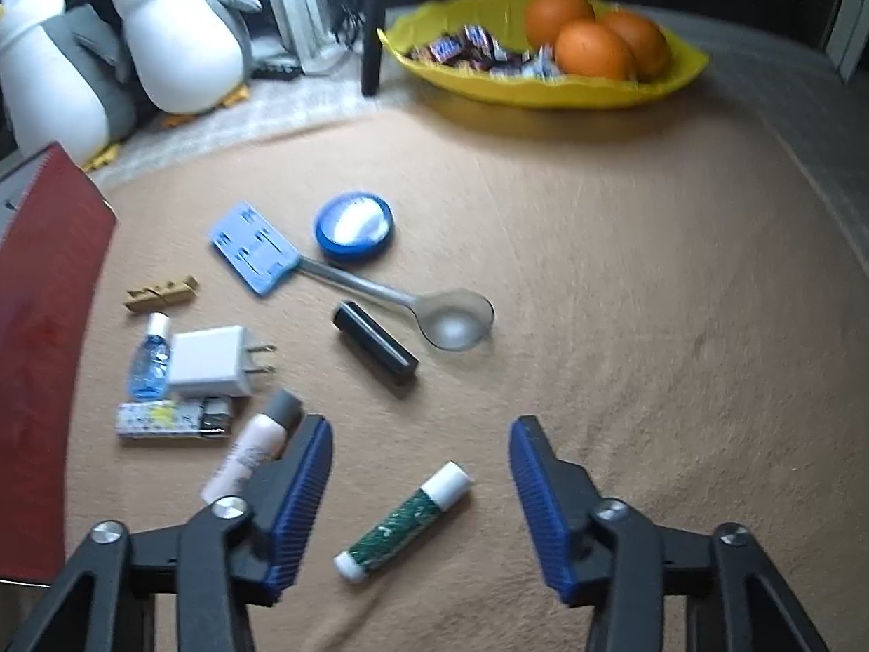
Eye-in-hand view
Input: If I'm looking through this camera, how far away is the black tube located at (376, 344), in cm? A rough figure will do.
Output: 22cm.
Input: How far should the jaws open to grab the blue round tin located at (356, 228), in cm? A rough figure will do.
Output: 5cm.
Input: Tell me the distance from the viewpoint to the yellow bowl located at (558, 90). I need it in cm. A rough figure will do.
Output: 27cm.
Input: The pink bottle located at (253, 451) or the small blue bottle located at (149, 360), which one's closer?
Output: The pink bottle.
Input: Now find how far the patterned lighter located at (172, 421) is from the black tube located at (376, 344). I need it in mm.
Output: 124mm.
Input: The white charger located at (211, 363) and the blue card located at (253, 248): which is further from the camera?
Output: The blue card.
